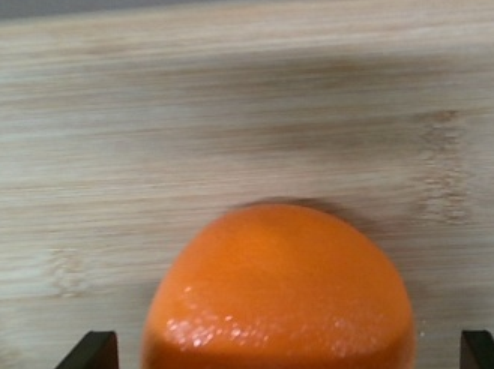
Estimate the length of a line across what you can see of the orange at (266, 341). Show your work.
True span: about 6.9 cm
Edge pixels: (143, 341), (415, 341)
Span in pixels = 415 - 143 = 272 px
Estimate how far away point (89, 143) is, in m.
0.18
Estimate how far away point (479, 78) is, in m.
0.17
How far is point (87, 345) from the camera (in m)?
0.14
